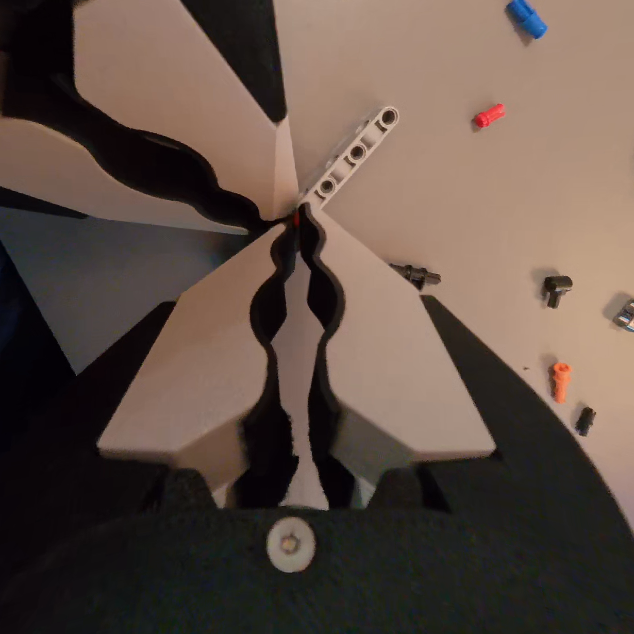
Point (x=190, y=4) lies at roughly 5.3 centimeters from the camera.
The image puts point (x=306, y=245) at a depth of 12.3 centimeters.
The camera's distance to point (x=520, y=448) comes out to 7.0 centimeters.
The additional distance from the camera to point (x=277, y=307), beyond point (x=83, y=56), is 5.0 centimeters.
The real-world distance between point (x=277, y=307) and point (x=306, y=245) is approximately 2.6 centimeters.
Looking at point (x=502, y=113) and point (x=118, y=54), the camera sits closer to point (x=118, y=54).
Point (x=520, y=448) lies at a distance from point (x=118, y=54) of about 8.8 centimeters.
